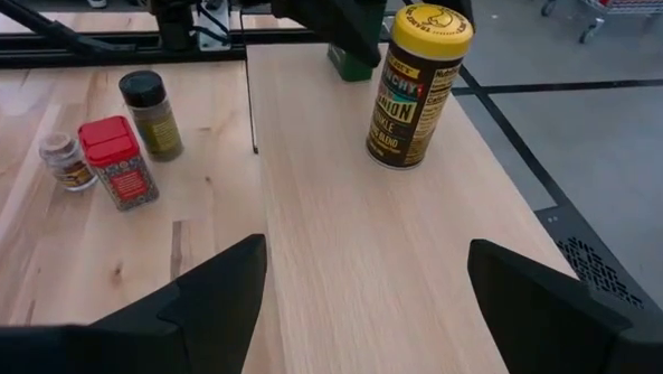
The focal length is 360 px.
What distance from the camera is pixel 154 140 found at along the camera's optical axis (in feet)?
1.441

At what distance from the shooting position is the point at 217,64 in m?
0.619

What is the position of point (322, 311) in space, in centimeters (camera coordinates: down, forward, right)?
(7.1, 20.6, -0.5)

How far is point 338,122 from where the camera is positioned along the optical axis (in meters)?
0.316

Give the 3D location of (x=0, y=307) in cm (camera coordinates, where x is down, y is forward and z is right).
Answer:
(11.0, 33.3, -30.4)

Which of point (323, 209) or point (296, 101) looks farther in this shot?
point (296, 101)

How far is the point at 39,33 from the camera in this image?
53.5 cm

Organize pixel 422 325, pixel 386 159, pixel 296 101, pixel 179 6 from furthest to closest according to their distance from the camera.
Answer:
pixel 179 6, pixel 296 101, pixel 386 159, pixel 422 325

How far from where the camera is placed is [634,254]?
1315 millimetres

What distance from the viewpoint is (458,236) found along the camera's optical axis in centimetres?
24.8

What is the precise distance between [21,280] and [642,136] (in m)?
2.416

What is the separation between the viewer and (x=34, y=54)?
1.845ft

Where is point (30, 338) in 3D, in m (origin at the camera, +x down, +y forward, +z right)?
(0.015, 0.035, -0.029)

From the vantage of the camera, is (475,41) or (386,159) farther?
(475,41)

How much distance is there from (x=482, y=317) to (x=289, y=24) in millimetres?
678

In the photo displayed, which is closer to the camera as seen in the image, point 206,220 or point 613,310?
point 613,310

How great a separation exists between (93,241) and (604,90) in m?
2.572

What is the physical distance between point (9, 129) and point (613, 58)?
3044 millimetres

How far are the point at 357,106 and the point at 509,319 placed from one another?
27.1cm

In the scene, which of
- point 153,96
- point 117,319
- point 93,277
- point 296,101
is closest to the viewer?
point 117,319

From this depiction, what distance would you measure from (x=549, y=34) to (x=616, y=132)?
105.0 cm

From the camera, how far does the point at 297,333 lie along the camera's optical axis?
0.197 metres

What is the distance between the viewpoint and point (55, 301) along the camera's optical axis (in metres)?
0.340
